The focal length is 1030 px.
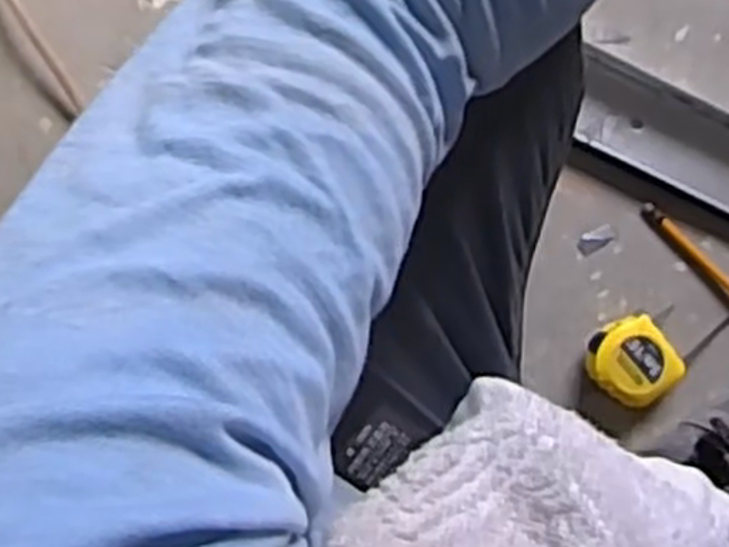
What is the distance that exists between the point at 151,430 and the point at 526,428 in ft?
0.33

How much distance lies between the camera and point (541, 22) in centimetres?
36.6

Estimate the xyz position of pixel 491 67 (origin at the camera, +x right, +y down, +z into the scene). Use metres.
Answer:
(0.045, -0.073, 0.367)

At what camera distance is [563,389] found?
0.89 meters

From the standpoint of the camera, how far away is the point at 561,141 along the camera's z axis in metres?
0.48

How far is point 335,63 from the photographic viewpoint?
298 mm

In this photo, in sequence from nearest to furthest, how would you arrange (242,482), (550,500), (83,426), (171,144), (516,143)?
(83,426) < (242,482) < (550,500) < (171,144) < (516,143)

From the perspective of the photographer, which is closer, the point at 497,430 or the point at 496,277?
the point at 497,430

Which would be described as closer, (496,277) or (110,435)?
(110,435)

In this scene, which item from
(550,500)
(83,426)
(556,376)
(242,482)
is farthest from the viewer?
(556,376)

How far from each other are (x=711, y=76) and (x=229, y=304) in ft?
2.43

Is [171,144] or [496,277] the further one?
[496,277]

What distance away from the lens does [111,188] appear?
0.27m

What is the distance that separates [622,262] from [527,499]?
0.67 m

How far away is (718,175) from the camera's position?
895 mm

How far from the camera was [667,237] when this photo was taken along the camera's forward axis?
0.89 metres

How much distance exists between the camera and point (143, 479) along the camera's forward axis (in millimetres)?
195

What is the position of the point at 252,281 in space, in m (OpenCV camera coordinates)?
(-0.027, 0.002, 0.244)

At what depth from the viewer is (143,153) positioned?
0.28 m

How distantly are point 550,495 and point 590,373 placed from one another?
66.2 cm

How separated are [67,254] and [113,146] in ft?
0.18

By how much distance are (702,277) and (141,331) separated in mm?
756

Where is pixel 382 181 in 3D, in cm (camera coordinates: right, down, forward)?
(0.5, -2.7, 29.9)
